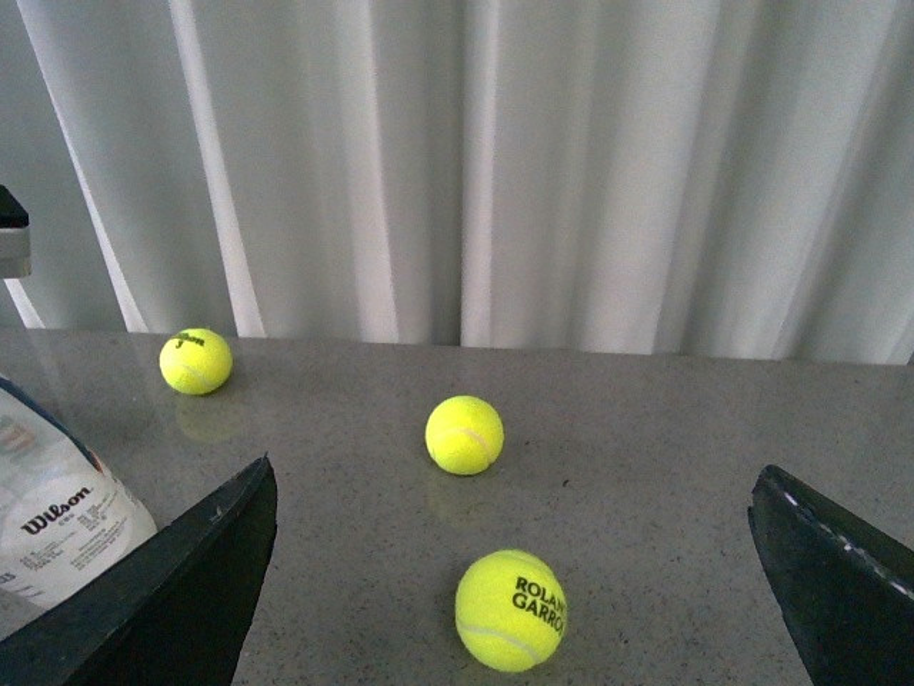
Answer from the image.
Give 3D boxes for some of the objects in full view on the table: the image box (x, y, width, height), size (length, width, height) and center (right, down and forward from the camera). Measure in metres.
yellow tennis ball: [456, 550, 112, 122]; [0.059, 0.054, 0.065]; [0.031, 0.169, 0.338] m

